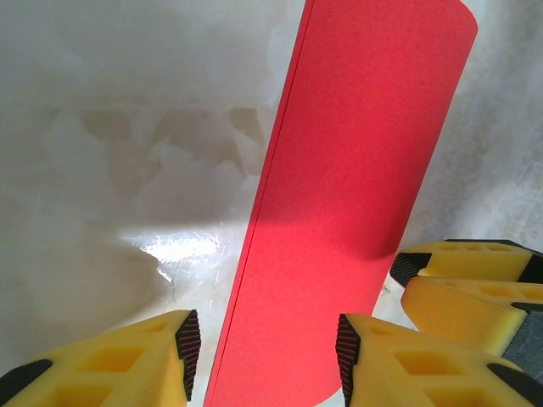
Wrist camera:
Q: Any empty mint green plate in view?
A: No.
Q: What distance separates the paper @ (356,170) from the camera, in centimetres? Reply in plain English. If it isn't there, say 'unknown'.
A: Close to 13.3 centimeters.
